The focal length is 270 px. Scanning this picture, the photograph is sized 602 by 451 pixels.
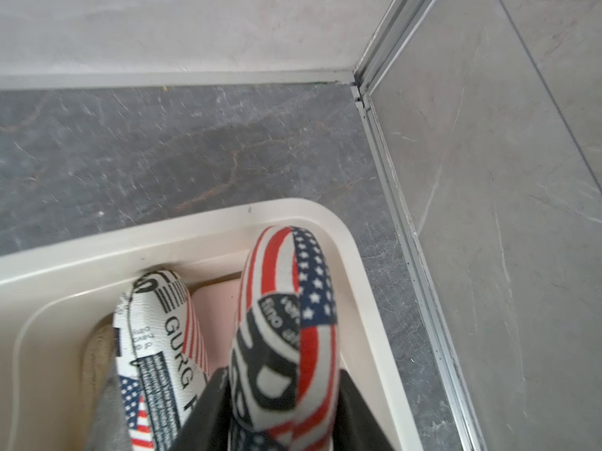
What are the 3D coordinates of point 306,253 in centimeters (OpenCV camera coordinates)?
(0.1, 0.8, 7.9)

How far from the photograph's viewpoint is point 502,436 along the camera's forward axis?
0.374 metres

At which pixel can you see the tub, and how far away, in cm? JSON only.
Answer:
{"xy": [34, 269], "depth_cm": 12.6}

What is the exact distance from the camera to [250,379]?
0.066m

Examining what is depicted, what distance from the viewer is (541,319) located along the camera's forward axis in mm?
313

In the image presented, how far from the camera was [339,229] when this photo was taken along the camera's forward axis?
177mm

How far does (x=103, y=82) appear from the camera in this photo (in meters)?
0.340

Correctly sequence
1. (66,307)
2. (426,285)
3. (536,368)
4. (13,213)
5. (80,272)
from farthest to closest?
(426,285), (536,368), (13,213), (66,307), (80,272)

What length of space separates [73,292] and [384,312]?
0.324 m

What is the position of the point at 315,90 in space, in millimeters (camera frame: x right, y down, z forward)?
(21, -198, 432)

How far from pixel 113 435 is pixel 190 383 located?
6.0 cm

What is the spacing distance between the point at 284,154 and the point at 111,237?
0.275 m

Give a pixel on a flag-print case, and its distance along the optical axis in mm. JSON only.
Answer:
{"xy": [287, 320], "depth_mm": 67}

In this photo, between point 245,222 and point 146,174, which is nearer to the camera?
point 245,222

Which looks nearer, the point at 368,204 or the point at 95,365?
the point at 95,365

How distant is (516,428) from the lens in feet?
1.168

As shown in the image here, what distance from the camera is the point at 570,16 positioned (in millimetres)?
244

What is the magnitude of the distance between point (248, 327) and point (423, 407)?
1.195 feet

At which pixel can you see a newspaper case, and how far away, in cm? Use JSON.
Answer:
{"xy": [164, 340], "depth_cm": 15.1}

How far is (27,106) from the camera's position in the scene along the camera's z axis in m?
0.306
